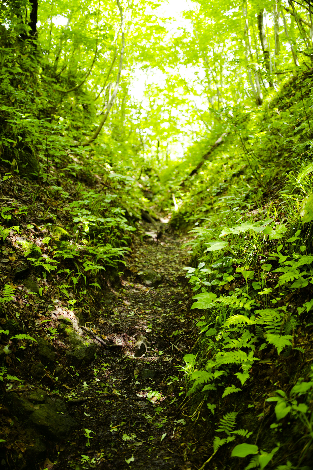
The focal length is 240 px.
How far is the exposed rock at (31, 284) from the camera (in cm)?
314.3
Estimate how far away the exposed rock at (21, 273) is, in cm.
313.5
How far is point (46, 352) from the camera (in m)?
2.727
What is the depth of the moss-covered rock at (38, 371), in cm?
254.5
